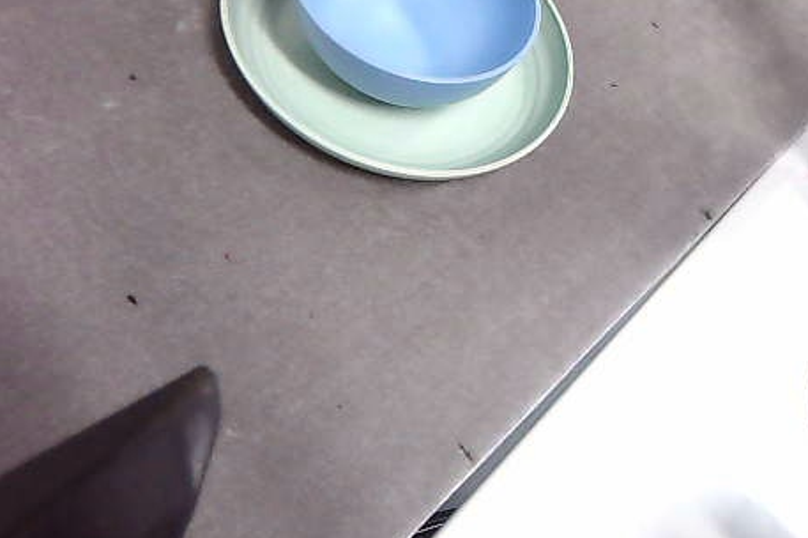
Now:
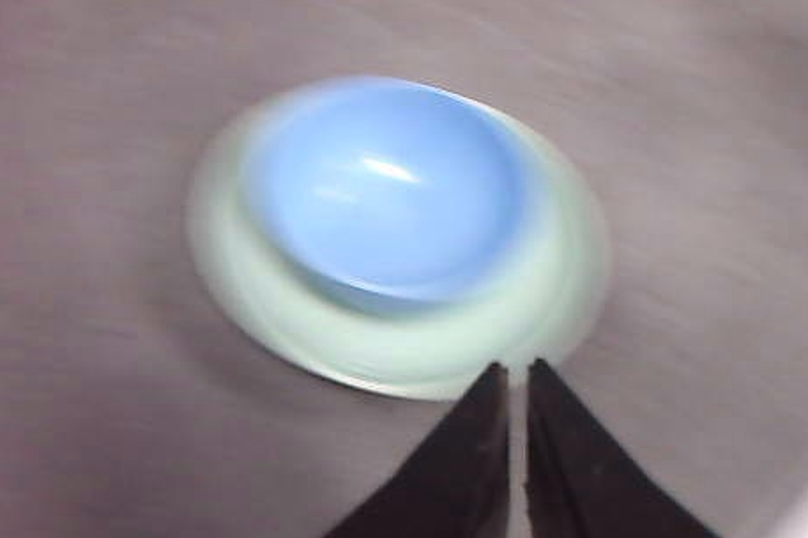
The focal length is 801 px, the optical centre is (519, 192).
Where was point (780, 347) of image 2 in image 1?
[583, 225]
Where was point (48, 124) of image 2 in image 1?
out of view
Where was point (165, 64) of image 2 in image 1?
out of view
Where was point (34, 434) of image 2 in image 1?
out of view
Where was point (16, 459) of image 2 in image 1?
out of view
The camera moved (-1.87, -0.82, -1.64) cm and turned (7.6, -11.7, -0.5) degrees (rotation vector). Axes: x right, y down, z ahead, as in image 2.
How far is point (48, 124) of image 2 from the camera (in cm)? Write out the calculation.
Match in image 1: out of view, so can't triangulate
Depth by eye: about 44.6 cm
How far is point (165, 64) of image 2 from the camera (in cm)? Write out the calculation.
Match in image 1: out of view, so can't triangulate
Depth by eye: about 49.2 cm
